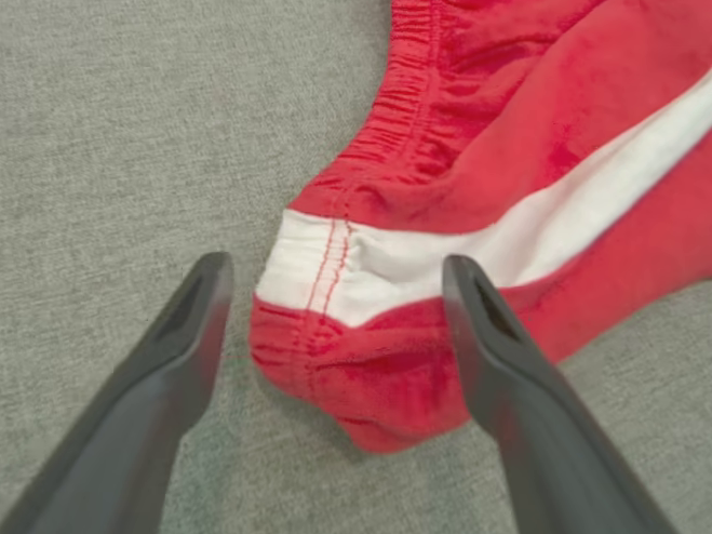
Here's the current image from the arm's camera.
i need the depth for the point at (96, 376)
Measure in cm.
11.8 cm
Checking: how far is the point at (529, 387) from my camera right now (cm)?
7.7 cm
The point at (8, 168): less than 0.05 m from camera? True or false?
false
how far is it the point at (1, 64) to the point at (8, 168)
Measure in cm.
4.3 cm
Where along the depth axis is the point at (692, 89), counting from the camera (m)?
0.139 m
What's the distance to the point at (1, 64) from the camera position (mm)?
153 mm
